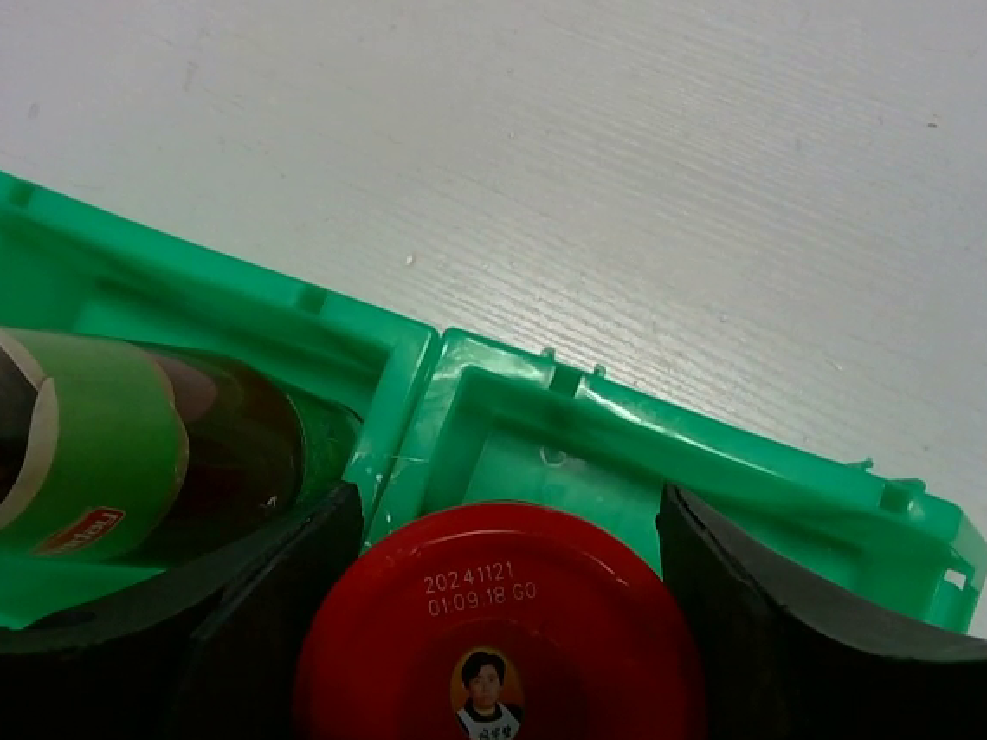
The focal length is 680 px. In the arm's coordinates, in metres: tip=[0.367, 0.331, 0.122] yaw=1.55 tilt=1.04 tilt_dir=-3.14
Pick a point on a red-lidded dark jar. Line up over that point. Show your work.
Red-lidded dark jar: pixel (496, 695)
Where the gripper would land: (510, 501)
Offset right in the image ≈ 0.003 m
Offset up in the image ≈ -0.029 m
Image right, in the arm's axes = (cos(yaw), sin(yaw)) = (cos(1.55), sin(1.55)) = (0.021, 1.000)
Image up, in the arm's axes = (-sin(yaw), cos(yaw)) = (-1.000, 0.021)
Move = offset right × image right + offset up × image up = 0.003 × (0.021, 1.000) + (-0.029) × (-1.000, 0.021) = (0.029, 0.002) m
Target = tip + move = (0.367, 0.331) + (0.029, 0.002) = (0.396, 0.333) m
Length of the move = √(0.029² + 0.002²) = 0.029 m
Lined up to begin with (within 0.02 m)? 0.029 ≥ 0.02, so no
